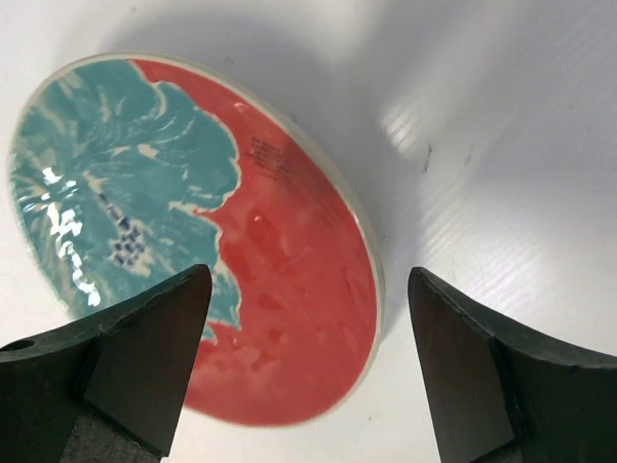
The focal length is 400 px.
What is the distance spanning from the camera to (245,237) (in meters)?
0.19

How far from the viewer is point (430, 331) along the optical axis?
0.12m

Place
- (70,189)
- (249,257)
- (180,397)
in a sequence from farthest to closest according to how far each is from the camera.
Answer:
(70,189), (249,257), (180,397)

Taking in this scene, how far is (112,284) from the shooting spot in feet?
0.81

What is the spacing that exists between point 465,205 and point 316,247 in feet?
0.22

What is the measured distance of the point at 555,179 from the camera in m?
0.16

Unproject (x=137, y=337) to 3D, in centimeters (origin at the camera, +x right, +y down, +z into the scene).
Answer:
(-4.0, 2.4, 9.4)

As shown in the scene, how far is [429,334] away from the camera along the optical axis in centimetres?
12.0

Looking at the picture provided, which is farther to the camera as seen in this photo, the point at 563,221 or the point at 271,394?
the point at 271,394

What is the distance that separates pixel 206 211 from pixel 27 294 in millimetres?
227

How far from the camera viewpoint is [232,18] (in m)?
0.17

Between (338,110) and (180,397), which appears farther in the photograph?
(338,110)

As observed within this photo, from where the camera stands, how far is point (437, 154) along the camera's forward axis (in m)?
0.17

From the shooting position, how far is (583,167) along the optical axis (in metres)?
0.15

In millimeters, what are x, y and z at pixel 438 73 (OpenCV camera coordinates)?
(51, -62, 154)

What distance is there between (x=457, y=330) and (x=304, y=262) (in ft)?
0.31

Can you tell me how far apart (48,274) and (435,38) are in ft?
0.82

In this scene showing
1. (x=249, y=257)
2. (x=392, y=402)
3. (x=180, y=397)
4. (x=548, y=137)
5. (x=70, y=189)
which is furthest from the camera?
(x=392, y=402)

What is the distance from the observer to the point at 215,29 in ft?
0.58

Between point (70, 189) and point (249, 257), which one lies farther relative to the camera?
point (70, 189)

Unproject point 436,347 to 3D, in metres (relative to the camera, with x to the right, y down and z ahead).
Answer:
(0.036, 0.033, 0.112)

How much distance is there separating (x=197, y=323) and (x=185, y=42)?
129mm

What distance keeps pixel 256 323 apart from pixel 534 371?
17.2 centimetres
